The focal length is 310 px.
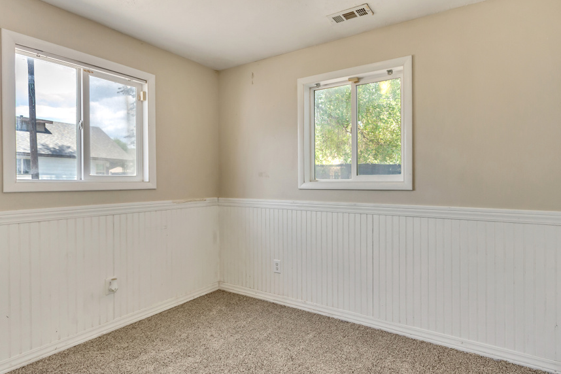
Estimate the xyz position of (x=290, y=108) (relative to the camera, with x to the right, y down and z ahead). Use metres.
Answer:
(0.11, -0.75, 2.95)

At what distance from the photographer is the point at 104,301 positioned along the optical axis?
2.53 m

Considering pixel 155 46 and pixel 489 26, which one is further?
pixel 155 46

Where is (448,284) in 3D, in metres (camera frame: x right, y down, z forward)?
(1.20, 0.69, 2.12)

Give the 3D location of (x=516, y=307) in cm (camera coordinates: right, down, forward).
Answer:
(151, 77, 189)

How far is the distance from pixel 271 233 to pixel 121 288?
1337 millimetres

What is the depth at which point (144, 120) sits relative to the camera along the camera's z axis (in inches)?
112

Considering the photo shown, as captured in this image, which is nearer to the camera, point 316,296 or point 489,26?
point 489,26

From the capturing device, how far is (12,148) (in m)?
2.07

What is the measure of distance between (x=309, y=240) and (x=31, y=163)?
2.15m

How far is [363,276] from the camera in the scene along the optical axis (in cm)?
252

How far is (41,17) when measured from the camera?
2.19 m

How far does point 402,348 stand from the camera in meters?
2.11

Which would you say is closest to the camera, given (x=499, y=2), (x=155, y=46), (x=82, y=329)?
(x=499, y=2)

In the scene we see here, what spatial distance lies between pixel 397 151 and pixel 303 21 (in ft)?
4.09

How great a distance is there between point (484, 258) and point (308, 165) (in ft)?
5.17

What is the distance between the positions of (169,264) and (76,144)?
1289mm

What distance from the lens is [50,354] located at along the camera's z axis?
220 centimetres

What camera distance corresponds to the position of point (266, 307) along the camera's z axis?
2913 millimetres

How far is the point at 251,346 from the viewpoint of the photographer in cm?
222

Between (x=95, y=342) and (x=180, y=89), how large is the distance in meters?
2.26

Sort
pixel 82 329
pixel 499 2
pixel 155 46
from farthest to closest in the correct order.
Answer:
pixel 155 46
pixel 82 329
pixel 499 2
